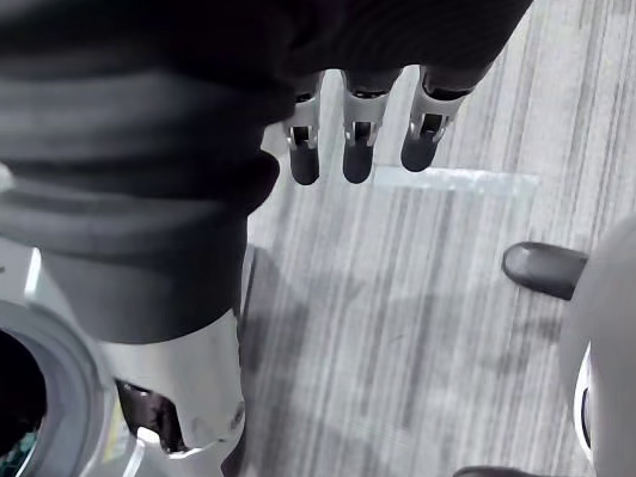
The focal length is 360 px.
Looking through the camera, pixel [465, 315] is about 54 cm away.
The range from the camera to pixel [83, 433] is 41 cm.
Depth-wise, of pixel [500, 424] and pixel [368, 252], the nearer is pixel [500, 424].
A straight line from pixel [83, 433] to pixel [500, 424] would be 54 cm long.
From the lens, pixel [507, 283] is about 53 cm away.
